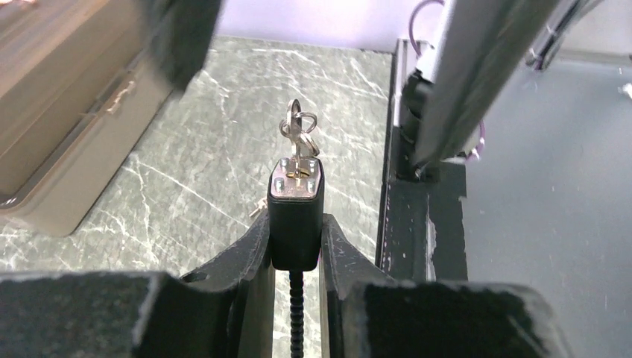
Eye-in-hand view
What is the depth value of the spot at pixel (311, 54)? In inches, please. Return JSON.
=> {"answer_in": 28.1}
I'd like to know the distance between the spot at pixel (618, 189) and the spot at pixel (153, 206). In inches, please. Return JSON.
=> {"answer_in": 29.4}
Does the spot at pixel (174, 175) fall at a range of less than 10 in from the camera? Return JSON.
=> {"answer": false}
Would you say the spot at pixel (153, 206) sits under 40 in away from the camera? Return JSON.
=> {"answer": true}
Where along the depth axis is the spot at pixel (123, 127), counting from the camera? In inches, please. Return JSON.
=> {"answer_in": 20.4}
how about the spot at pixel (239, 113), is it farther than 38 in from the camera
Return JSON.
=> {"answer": false}
